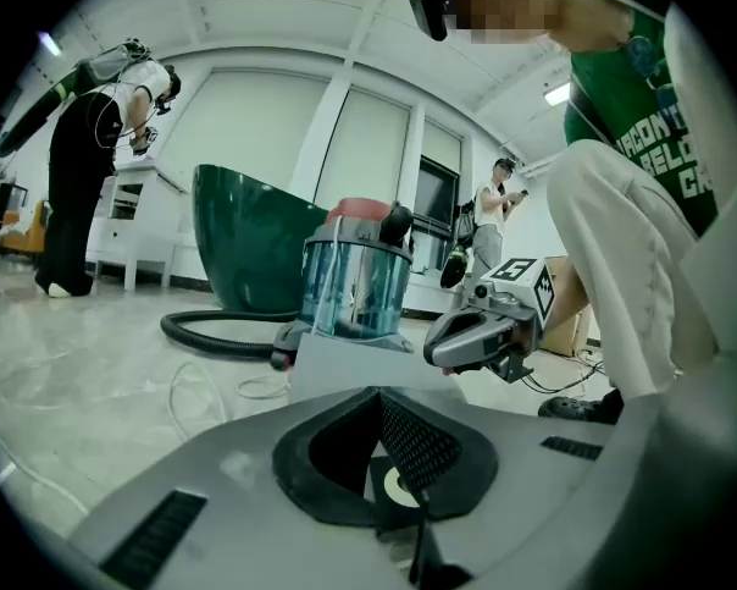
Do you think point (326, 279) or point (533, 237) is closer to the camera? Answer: point (326, 279)
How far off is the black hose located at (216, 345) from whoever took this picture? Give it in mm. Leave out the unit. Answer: 346
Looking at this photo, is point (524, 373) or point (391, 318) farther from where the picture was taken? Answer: point (391, 318)
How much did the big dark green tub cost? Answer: I can't tell its price from the photo.
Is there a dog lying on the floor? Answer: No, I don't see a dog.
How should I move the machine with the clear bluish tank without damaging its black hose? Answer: Lift or roll it by its body rather than pulling on the hose, and keep the hose from kinking.
